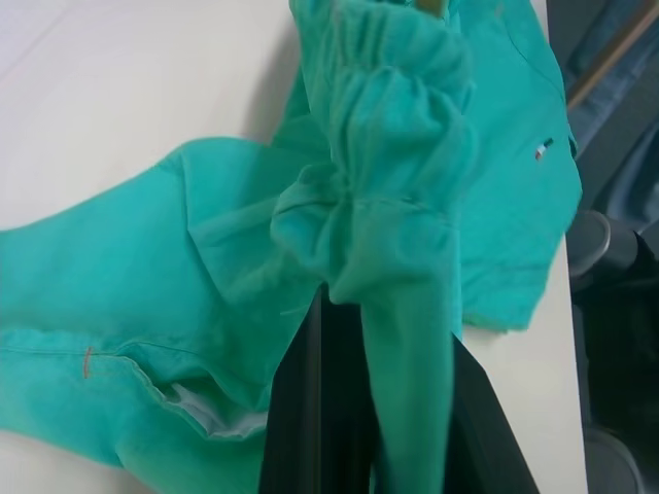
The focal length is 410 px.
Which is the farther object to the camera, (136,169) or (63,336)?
(136,169)

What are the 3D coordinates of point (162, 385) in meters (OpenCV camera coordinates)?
(-0.067, 0.054, 0.160)

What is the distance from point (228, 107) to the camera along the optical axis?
25.7 cm

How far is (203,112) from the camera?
252 mm

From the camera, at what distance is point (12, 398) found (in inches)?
6.09

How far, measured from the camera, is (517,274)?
199mm

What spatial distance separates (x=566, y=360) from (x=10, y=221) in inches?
11.74

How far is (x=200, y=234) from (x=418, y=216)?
0.147 meters

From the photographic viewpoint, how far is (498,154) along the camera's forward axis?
0.212 m

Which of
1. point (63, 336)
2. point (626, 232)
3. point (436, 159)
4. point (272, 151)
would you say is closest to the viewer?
point (436, 159)

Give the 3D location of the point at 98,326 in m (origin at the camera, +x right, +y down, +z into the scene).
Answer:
(-0.099, 0.033, 0.172)

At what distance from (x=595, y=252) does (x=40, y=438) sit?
1.477 feet

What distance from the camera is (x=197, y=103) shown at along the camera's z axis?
0.254 meters

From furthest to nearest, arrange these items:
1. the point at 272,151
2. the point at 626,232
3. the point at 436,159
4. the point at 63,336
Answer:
the point at 626,232 → the point at 272,151 → the point at 63,336 → the point at 436,159

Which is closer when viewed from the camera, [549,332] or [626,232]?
[549,332]

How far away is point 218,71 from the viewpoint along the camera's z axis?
0.270 m

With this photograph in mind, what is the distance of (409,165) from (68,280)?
17.5 cm

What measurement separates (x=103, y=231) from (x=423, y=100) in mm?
172

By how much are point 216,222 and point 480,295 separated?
0.420ft

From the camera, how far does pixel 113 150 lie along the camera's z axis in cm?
23.0

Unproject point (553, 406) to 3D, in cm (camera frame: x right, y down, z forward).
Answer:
(11.3, 7.9, 20.2)

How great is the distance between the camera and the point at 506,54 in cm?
23.2
